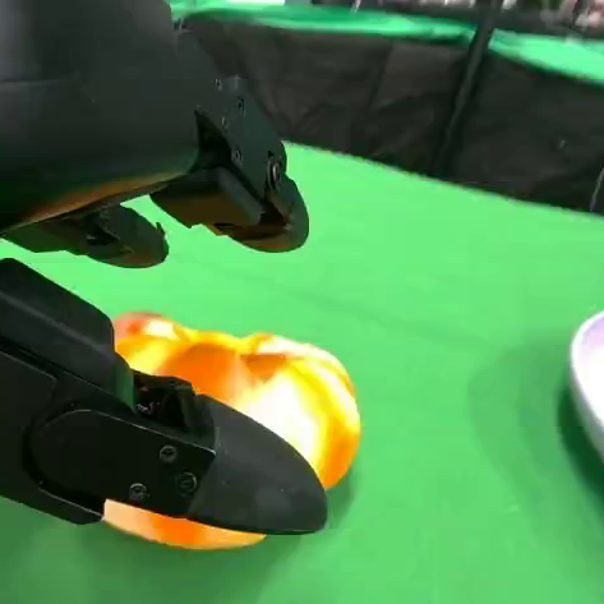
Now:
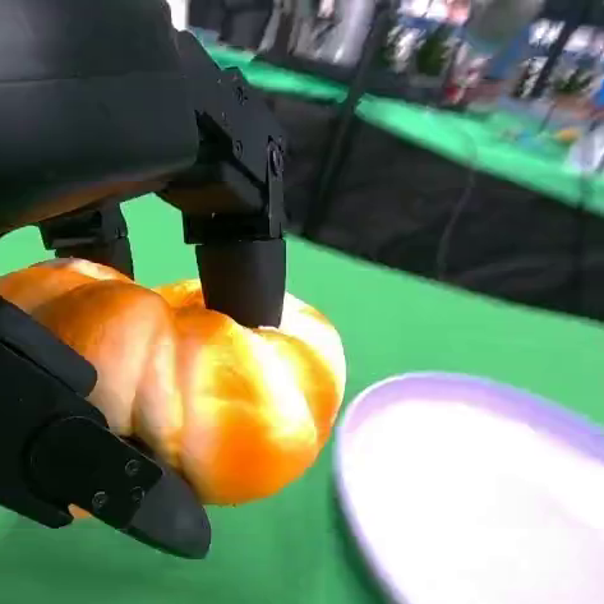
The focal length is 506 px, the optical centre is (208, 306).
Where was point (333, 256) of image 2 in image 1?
[486, 195]
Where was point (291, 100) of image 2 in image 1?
[411, 43]
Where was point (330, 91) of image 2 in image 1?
[455, 29]
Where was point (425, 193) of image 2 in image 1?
[573, 132]
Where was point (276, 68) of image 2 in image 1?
[390, 14]
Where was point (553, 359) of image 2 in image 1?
out of view
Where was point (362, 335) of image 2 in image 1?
[542, 271]
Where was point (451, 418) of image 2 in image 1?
out of view
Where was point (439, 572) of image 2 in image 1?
out of view
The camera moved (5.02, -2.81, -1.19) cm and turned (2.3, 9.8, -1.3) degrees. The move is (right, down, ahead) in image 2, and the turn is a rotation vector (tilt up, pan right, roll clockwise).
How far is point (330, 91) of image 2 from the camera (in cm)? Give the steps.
Match in image 1: (455, 29)
Lens distortion: too large to triangulate
Depth by eye ≈ 98.5 cm
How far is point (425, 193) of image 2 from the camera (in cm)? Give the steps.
Match in image 1: (573, 132)
Lens distortion: too large to triangulate
Depth by eye ≈ 88.4 cm
